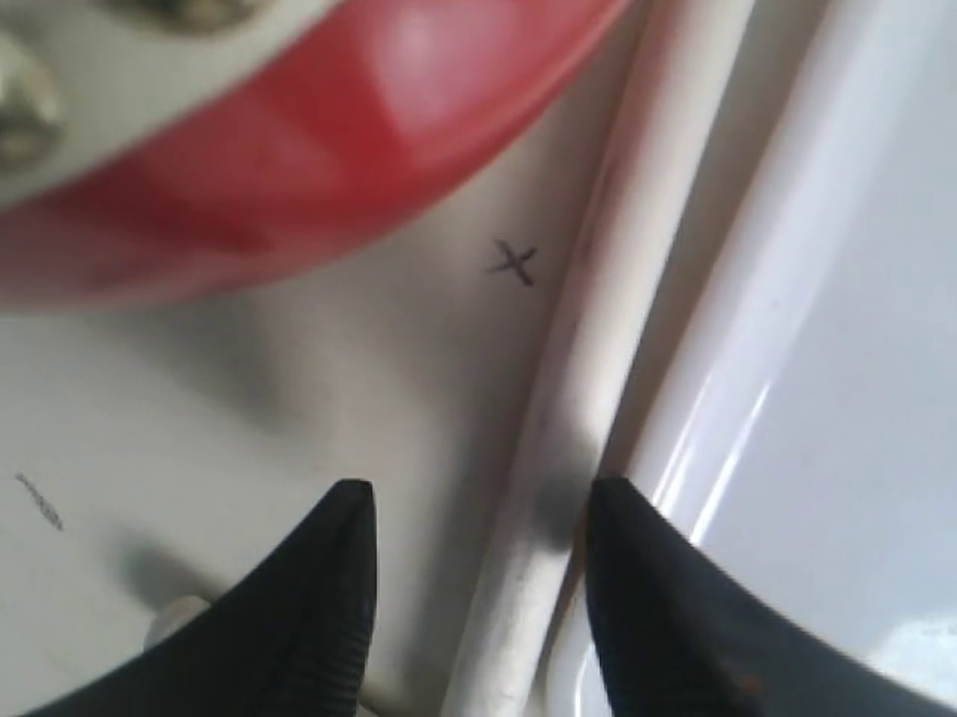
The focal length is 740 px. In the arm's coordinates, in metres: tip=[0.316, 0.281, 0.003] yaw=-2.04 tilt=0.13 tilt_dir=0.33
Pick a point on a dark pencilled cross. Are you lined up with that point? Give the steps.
Dark pencilled cross: pixel (513, 262)
Where the gripper would land: (493, 478)
Error right in the image ≈ 0.002 m
Error up in the image ≈ 0.041 m
Image right, in the arm's axes = (cos(yaw), sin(yaw)) = (cos(-2.04), sin(-2.04)) = (-0.452, -0.892)
Image up, in the arm's axes = (-sin(yaw), cos(yaw)) = (0.892, -0.452)
Move = error right × image right + error up × image up = 0.002 × (-0.452, -0.892) + 0.041 × (0.892, -0.452) = (0.036, -0.020) m
Target = tip + move = (0.316, 0.281) + (0.036, -0.020) = (0.352, 0.261) m
Distance to move = √(0.036² + (-0.020)²) = 0.041 m
Lined up (within 0.02 m)? 0.041 ≥ 0.02, so no
